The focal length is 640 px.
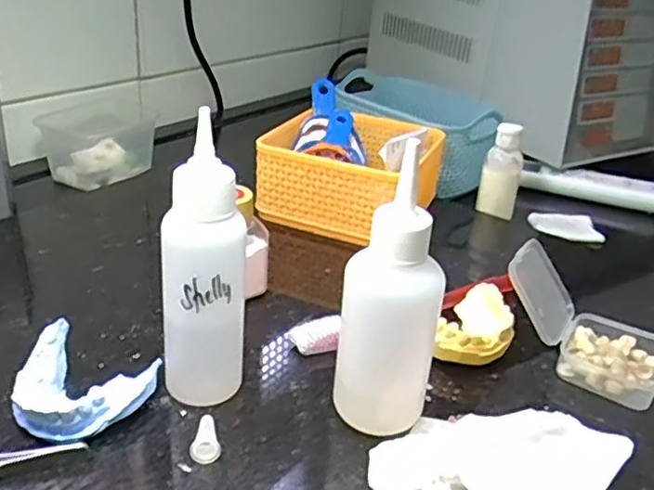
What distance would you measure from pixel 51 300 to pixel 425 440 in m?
0.402

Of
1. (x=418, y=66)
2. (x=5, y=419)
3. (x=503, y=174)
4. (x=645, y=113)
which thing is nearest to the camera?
(x=5, y=419)

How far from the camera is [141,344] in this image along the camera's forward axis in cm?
36.6

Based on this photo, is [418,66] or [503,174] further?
[418,66]

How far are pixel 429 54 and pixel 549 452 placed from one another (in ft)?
1.963

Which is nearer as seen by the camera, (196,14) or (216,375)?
(216,375)

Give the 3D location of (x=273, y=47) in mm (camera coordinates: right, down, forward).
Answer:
(-89, -328, 1061)

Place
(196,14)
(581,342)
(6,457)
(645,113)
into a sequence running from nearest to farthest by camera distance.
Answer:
1. (6,457)
2. (581,342)
3. (645,113)
4. (196,14)

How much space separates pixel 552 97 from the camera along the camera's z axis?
64.6 cm

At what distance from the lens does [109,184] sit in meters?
0.593

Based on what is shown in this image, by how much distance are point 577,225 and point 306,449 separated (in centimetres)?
40.3

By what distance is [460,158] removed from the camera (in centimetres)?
59.5

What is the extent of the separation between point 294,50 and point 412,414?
82.3cm

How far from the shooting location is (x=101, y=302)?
0.404 meters

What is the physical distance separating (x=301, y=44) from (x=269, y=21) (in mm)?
63

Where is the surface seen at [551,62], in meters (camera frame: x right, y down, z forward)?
(0.222, -0.180, 0.631)

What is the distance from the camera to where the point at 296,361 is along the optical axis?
1.204ft

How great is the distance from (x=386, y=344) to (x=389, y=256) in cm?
4.4

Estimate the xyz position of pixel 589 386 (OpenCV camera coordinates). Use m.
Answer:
(0.149, 0.081, 0.363)

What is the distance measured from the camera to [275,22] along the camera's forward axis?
104.1cm

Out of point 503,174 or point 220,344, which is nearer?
point 220,344

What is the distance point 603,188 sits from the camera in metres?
0.661

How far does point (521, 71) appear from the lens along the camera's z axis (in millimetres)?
677
